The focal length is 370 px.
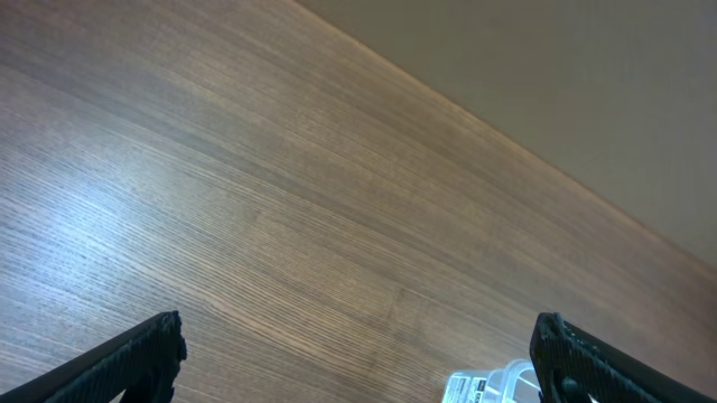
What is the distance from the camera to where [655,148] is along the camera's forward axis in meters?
0.456

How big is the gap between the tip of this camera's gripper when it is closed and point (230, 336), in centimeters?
25.2

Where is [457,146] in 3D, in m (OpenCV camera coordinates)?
(0.132, -0.075, 0.487)

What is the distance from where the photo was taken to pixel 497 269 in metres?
0.438

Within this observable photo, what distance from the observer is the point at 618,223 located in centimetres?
55.4

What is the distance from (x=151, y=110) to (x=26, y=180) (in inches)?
4.59

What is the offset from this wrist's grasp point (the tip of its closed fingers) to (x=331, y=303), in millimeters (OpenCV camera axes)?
(-26, 64, 254)

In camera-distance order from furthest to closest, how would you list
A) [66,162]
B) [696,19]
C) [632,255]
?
[632,255] > [696,19] > [66,162]

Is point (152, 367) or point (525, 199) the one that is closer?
point (152, 367)

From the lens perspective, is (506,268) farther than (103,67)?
Yes

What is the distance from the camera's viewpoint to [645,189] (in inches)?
20.40

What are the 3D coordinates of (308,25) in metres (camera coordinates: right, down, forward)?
(-0.066, -0.230, 0.469)

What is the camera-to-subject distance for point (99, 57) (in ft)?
1.161

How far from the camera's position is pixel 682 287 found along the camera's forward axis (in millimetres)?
555

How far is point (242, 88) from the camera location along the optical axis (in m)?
0.399

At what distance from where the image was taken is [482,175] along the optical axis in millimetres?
484

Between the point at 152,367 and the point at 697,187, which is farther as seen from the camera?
the point at 697,187

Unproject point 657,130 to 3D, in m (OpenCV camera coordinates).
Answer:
(0.360, -0.087, 0.435)

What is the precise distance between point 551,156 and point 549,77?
0.140 meters

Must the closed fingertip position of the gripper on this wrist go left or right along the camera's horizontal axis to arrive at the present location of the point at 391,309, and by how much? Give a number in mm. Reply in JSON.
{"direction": "right", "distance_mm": 34}

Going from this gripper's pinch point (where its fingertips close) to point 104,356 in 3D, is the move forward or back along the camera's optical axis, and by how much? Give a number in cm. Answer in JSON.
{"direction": "back", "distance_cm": 2.7}

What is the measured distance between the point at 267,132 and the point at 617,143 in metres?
0.446

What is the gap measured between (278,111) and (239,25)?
123 mm

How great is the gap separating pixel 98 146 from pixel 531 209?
1.655 feet

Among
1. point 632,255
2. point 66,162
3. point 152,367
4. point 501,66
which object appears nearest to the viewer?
point 152,367

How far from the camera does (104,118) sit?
1.099 feet

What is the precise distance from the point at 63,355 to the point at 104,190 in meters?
0.132
